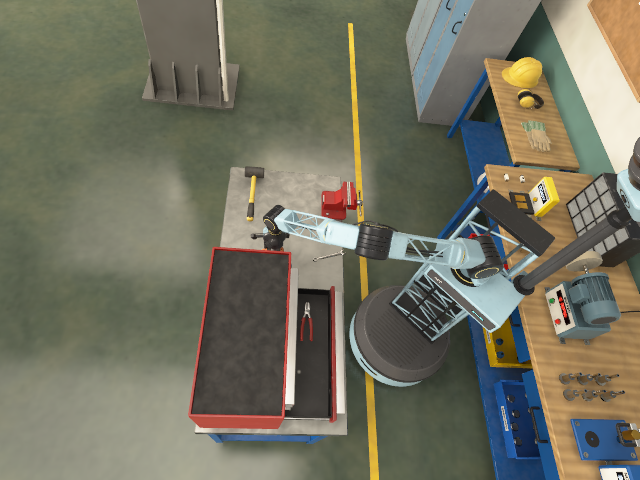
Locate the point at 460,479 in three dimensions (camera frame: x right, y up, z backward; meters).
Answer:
(0.819, -1.397, -2.431)

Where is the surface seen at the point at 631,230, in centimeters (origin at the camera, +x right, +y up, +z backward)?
(150.4, 4.6, -201.2)

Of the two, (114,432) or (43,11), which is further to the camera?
(43,11)

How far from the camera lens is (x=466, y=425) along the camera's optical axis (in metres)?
2.58

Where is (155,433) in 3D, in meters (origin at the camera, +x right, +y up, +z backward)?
(-0.917, -1.078, -2.322)

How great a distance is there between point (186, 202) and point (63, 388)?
55.36 inches

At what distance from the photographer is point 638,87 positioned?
2.30 m

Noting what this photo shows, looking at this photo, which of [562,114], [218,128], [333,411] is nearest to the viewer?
[333,411]

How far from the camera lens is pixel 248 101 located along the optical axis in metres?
3.66

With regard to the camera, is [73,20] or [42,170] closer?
[42,170]

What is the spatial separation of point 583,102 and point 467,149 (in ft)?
3.00

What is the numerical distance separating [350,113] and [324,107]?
241 millimetres

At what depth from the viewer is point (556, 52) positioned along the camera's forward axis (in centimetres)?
302.2

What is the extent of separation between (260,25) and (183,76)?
124.4 centimetres

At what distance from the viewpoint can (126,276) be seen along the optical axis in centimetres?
273.6

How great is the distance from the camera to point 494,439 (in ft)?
7.79

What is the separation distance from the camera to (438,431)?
2543 millimetres

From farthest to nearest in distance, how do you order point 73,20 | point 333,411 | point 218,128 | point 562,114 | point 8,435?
point 73,20 > point 218,128 > point 562,114 > point 8,435 > point 333,411

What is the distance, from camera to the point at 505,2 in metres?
2.87

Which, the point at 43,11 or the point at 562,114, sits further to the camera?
the point at 43,11

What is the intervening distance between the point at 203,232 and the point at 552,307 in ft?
7.26

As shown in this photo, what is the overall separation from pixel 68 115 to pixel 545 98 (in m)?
3.63

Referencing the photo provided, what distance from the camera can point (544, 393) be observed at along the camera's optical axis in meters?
1.86
